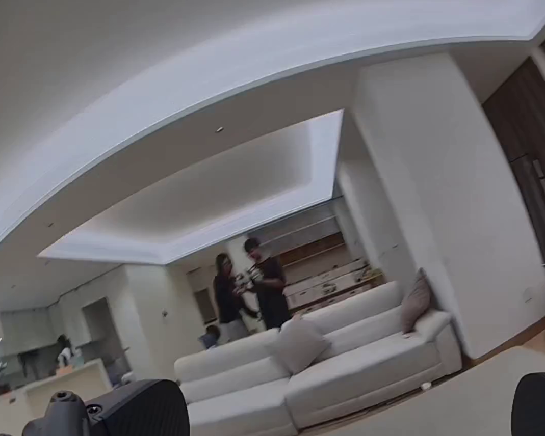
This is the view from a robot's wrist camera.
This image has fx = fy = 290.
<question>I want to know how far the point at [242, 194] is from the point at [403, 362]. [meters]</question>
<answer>3.81 metres</answer>
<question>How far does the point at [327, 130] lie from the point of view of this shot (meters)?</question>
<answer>3.20 metres</answer>
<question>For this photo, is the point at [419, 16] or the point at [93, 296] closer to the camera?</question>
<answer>the point at [419, 16]</answer>
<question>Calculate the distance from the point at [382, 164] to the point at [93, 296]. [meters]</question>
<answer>5.59 metres</answer>
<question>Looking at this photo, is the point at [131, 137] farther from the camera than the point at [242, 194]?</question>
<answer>nope</answer>
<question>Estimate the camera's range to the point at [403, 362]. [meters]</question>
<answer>1.66 metres</answer>
